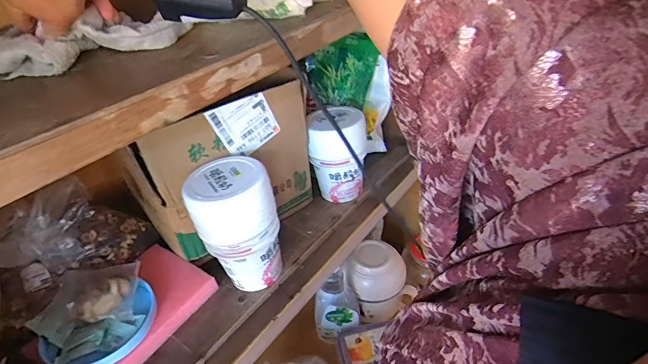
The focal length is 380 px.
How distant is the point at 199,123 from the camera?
17.61 inches

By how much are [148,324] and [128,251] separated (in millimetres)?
128

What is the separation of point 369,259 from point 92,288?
471 millimetres

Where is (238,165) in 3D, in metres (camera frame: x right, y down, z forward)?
(-0.101, -0.019, 0.452)

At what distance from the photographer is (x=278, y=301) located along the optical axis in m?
0.485

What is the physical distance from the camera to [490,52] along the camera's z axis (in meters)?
0.153

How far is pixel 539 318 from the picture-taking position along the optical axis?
15.0 centimetres

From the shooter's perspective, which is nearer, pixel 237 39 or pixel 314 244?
pixel 237 39

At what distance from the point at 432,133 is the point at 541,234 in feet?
0.221

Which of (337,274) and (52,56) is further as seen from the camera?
(337,274)

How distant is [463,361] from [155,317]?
15.06 inches

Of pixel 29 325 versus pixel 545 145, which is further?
pixel 29 325

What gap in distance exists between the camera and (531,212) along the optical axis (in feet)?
0.502

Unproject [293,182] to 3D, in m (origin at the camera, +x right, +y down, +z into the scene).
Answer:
(-0.047, 0.000, 0.585)

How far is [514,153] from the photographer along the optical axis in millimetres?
156

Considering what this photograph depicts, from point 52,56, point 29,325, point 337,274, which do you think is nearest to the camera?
point 52,56

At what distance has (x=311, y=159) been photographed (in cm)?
59.2

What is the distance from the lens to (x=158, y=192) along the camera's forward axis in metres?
0.452

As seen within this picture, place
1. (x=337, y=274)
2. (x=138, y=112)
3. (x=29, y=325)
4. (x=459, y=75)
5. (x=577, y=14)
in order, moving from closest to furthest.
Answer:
(x=577, y=14) < (x=459, y=75) < (x=138, y=112) < (x=29, y=325) < (x=337, y=274)

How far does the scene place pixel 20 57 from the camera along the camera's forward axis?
0.357 m

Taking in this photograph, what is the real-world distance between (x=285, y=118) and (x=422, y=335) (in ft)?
1.163

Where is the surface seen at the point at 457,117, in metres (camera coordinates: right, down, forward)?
(0.061, -0.030, 0.176)

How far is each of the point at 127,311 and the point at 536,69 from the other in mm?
471
